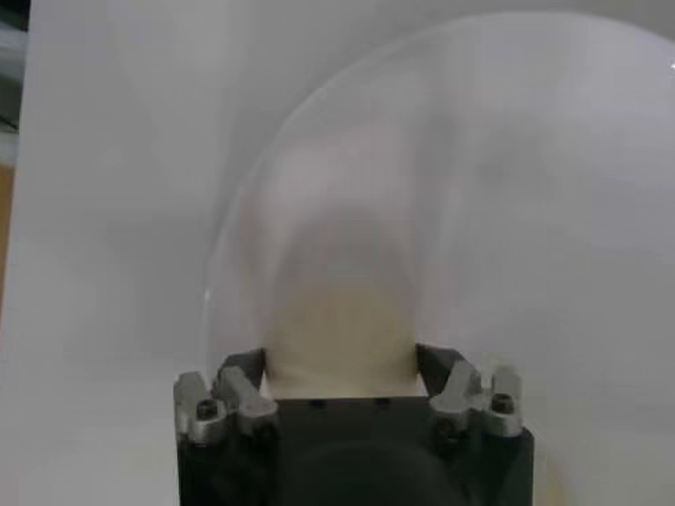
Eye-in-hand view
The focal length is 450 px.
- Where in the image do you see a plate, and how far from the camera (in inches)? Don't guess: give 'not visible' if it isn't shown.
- 547,206, 9.4 inches
